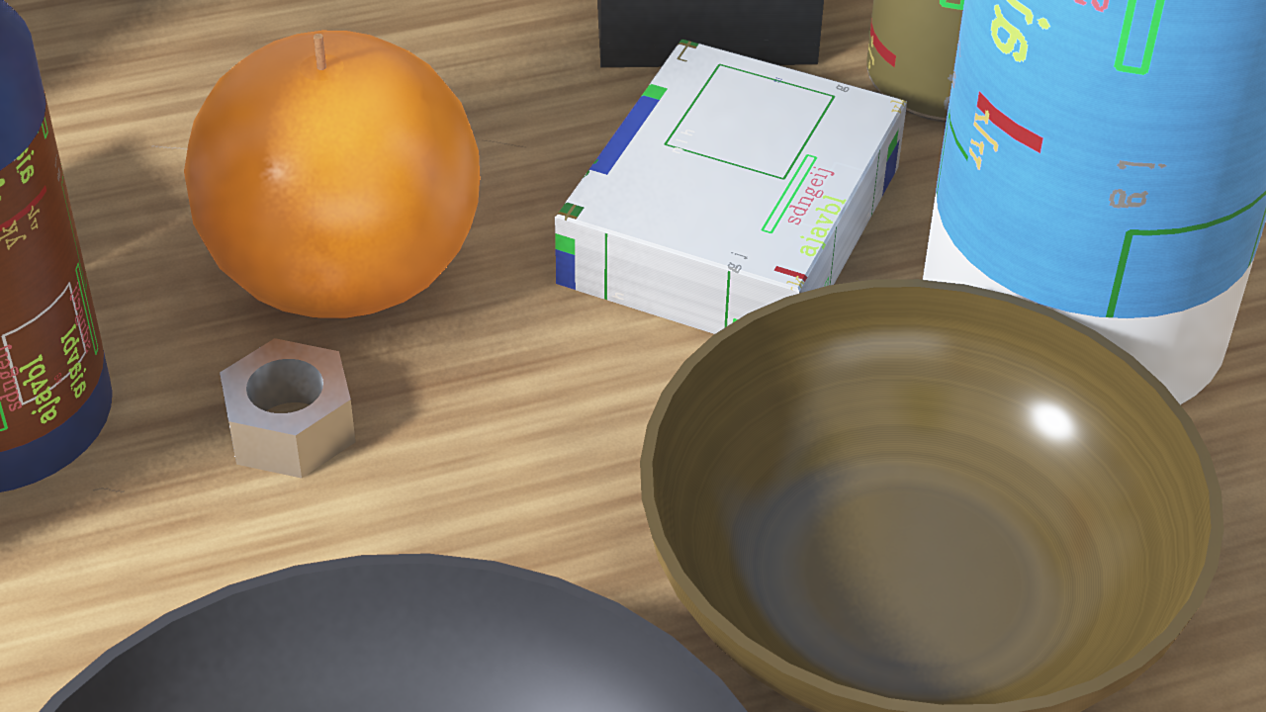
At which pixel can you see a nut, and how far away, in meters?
(281, 385), 0.577 meters

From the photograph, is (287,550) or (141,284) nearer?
(287,550)

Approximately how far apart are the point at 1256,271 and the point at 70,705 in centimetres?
36.1

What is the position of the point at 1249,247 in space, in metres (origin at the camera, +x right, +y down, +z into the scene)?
(0.162, -0.028, 0.557)

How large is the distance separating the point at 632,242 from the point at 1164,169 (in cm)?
15.0

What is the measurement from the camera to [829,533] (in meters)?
0.547

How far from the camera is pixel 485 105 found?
0.676 metres

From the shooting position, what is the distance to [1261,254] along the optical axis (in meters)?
0.631

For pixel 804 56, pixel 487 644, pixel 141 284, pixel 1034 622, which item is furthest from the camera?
pixel 804 56

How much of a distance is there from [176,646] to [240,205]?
5.22 inches

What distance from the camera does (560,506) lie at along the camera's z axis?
0.558 meters

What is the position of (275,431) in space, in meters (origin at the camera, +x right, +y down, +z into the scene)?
(-0.093, 0.020, 0.552)

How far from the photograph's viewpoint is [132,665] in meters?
0.473

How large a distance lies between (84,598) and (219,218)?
107 millimetres

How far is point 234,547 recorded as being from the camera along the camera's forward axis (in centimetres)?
54.6

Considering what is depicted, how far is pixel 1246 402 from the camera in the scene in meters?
0.588

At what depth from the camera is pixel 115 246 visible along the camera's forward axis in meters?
0.627

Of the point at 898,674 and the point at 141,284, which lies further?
the point at 141,284
